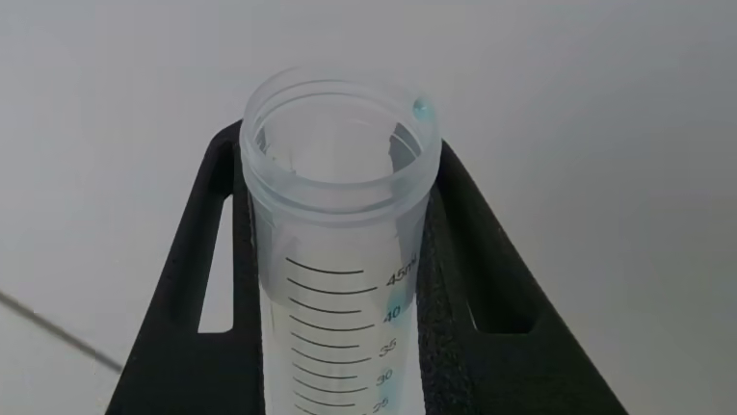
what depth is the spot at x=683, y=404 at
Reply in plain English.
In camera coordinates, the spot at x=683, y=404 has a depth of 396 millimetres.
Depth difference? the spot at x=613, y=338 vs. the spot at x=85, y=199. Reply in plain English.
How much farther the spot at x=613, y=338 is than the spot at x=85, y=199 from the camera: 73 millimetres.
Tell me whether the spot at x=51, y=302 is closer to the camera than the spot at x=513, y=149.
Yes.
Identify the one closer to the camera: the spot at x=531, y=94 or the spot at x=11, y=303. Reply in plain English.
The nearer to the camera, of the spot at x=531, y=94 and the spot at x=11, y=303, is the spot at x=11, y=303.
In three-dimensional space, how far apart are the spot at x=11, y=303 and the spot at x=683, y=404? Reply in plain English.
Measured in 3D, the distance from the spot at x=11, y=303 to the spot at x=683, y=404 is 380 millimetres.
